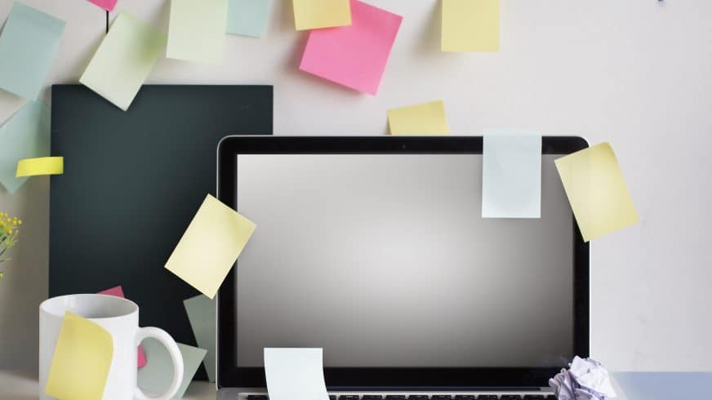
### Checking: how far is the white coffee mug from my camera right now?
1.077 metres.

